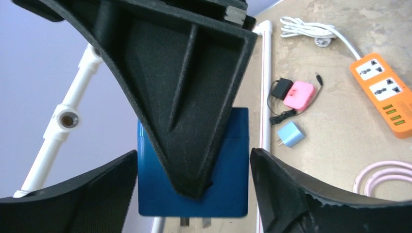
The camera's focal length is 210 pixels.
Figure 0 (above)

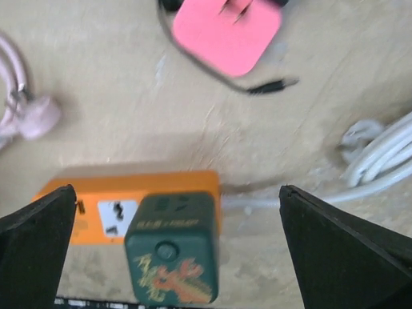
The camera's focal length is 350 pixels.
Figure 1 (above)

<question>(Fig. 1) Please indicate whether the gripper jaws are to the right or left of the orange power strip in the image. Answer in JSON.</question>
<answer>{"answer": "right"}</answer>
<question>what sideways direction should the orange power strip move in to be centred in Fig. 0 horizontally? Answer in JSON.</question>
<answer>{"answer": "left"}</answer>
